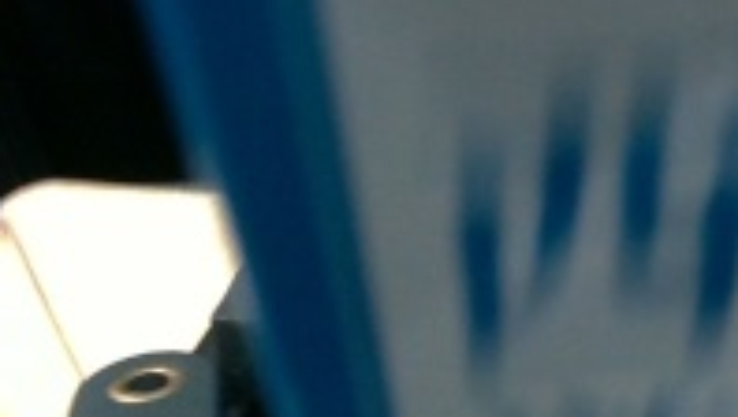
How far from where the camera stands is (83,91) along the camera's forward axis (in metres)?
1.52

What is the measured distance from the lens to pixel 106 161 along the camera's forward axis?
1.59 m

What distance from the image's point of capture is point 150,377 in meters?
0.08

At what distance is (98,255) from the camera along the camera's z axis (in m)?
0.56

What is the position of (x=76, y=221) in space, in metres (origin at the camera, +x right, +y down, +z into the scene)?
(-0.201, 0.011, 0.610)

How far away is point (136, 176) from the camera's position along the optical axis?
159.9cm

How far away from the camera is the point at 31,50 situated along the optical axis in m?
1.48

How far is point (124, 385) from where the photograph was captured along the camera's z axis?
83 mm

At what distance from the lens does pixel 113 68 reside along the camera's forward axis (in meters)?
1.49

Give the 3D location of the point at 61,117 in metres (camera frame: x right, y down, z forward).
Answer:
(-0.527, -0.156, 1.542)

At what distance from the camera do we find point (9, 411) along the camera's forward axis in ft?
1.42
